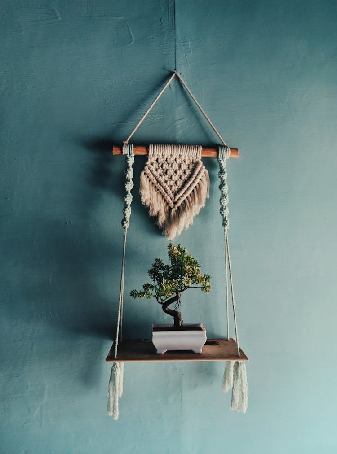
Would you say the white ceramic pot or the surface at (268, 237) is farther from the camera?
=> The surface at (268, 237)
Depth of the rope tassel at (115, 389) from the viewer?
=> Roughly 3.8 ft
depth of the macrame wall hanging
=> Roughly 4.1 ft
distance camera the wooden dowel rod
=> Roughly 4.1 ft
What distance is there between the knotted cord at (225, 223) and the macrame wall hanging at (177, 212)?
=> Roughly 0.5 ft
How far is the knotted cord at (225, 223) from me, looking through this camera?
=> Roughly 4.0 ft
